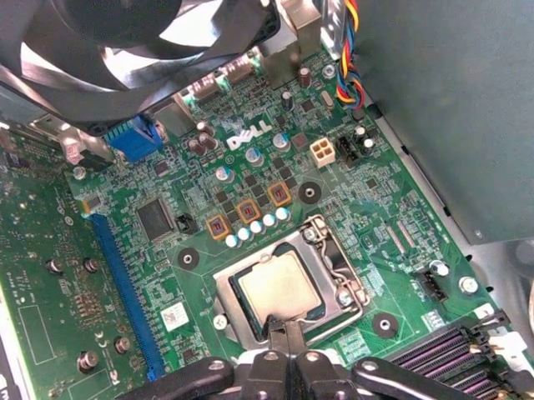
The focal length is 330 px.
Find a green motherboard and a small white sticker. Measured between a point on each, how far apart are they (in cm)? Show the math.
Green motherboard: at (360, 250), depth ≈ 16.8 cm
Small white sticker: at (173, 316), depth ≈ 17.6 cm
Offset across the image ≈ 10.4 cm
Depth offset = 17.6 - 16.8 = 0.8 cm
Straight-line distance = √(offset across the image² + depth offset²) = √(10.4² + 0.8²) = 10.4 cm
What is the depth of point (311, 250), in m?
0.17
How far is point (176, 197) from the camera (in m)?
0.19
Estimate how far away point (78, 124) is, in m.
0.13
